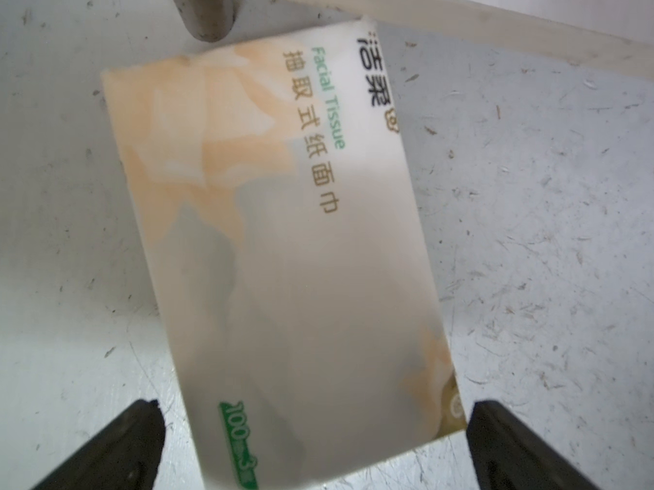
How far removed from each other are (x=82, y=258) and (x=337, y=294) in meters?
0.117

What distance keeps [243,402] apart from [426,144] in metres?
0.132

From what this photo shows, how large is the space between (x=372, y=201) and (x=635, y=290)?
0.177 m

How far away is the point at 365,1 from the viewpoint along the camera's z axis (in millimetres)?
96

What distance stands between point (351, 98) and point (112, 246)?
0.118 m

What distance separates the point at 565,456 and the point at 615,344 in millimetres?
62

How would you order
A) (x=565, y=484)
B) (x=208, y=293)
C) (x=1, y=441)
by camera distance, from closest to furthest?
(x=565, y=484)
(x=208, y=293)
(x=1, y=441)

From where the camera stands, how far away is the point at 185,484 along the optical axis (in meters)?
0.150

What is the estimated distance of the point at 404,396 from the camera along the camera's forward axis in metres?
0.103

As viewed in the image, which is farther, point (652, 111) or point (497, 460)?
point (652, 111)

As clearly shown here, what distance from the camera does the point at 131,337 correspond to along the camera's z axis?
5.63 inches

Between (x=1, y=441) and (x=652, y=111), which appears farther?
(x=652, y=111)

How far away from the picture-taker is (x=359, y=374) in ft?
0.327

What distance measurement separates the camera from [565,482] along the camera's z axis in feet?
0.219

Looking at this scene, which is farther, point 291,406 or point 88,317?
point 88,317

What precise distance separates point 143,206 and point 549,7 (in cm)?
13.1

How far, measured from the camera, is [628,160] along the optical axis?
17.8 cm

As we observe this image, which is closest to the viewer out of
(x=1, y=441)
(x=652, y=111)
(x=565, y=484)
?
(x=565, y=484)

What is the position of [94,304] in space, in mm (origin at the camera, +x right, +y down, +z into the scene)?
(-102, 24, 140)

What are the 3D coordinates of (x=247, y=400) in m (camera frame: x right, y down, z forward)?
(-0.023, 0.042, 0.095)

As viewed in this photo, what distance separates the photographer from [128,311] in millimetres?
142

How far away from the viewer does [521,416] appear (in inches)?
6.87

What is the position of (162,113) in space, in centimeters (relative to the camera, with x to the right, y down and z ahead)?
(-4.7, -3.5, 9.1)
